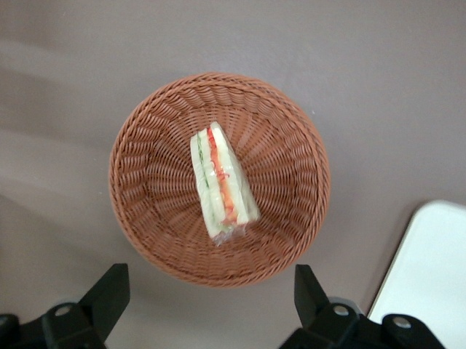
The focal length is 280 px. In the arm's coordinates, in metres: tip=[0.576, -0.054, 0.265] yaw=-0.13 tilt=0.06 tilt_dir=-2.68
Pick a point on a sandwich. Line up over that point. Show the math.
Sandwich: pixel (220, 186)
Spot straight below the gripper: (229, 199)
Offset right in the image ≈ -0.011 m
Offset up in the image ≈ 0.012 m
Image right, in the arm's axes = (cos(yaw), sin(yaw)) = (cos(-0.13), sin(-0.13)) = (0.992, -0.130)
Image up, in the arm's axes = (-sin(yaw), cos(yaw)) = (0.130, 0.992)
Move = offset right * image right + offset up * image up = -0.011 * (0.992, -0.130) + 0.012 * (0.130, 0.992) = (-0.009, 0.013) m
Target = tip + move = (0.576, -0.054) + (-0.009, 0.013) = (0.567, -0.041) m
Length of the move = sqrt((-0.009)^2 + 0.013^2) = 0.016 m
Lined up already (within 0.02 m)? 0.016 < 0.02, so yes
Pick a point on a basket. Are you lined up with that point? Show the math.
Basket: pixel (146, 219)
Spot straight below the gripper: (229, 199)
Offset right in the image ≈ -0.129 m
Offset up in the image ≈ -0.056 m
Image right, in the arm's axes = (cos(yaw), sin(yaw)) = (cos(-0.13), sin(-0.13)) = (0.992, -0.130)
Image up, in the arm's axes = (-sin(yaw), cos(yaw)) = (0.130, 0.992)
Move = offset right * image right + offset up * image up = -0.129 * (0.992, -0.130) + (-0.056) * (0.130, 0.992) = (-0.135, -0.039) m
Target = tip + move = (0.576, -0.054) + (-0.135, -0.039) = (0.441, -0.093) m
Length of the move = sqrt((-0.135)^2 + (-0.039)^2) = 0.141 m
Lined up (within 0.02 m)? 0.141 >= 0.02, so no
